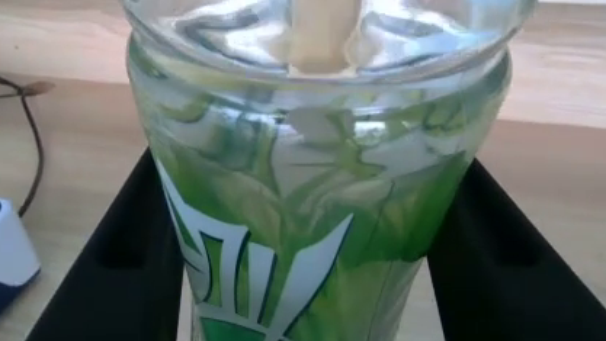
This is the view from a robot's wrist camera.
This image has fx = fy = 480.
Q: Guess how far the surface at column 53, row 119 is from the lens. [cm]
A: about 53.8 centimetres
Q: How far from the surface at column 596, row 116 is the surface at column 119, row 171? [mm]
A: about 478 millimetres
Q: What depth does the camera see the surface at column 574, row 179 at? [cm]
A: about 43.9 centimetres
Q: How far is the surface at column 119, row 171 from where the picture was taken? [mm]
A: about 450 millimetres
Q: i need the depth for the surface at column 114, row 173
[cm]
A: about 44.8 centimetres
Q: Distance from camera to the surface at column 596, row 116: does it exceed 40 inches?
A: no
